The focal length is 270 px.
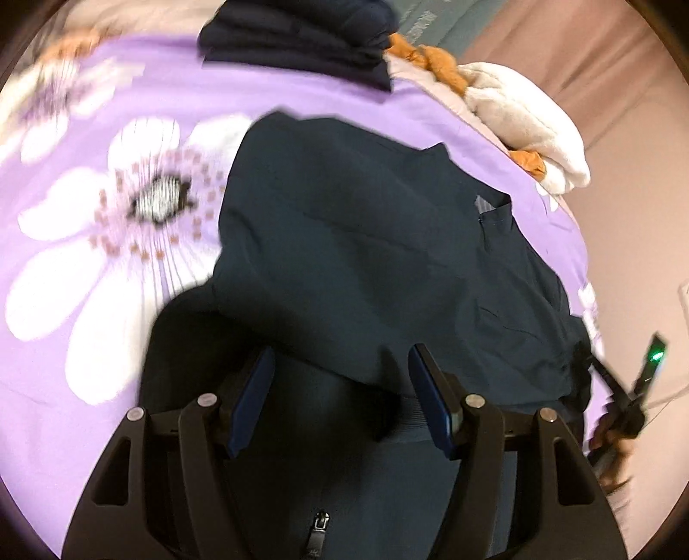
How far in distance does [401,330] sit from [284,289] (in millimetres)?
73

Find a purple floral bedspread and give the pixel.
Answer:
[86, 301]

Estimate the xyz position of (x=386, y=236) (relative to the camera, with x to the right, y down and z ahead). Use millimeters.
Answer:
(28, -31, 175)

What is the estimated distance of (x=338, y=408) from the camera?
0.132m

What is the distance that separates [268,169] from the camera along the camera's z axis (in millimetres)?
168

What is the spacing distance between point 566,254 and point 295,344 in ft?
2.333

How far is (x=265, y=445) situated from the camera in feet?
0.352

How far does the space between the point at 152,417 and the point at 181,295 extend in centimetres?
7.2

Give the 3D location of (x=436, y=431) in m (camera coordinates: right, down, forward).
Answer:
(0.031, 0.049, 0.074)

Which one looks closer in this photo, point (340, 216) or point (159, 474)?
point (159, 474)

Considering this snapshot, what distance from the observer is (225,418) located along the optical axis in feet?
0.217

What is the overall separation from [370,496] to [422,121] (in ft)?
1.586

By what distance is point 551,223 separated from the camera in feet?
1.649

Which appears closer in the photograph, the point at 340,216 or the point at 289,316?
the point at 289,316

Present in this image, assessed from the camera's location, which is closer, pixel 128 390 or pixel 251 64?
pixel 128 390

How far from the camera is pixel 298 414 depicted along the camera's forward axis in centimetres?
12.2

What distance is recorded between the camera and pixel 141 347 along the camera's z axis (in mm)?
106

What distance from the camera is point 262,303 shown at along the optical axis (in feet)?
0.431

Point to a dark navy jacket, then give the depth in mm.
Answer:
[366,223], 175 mm
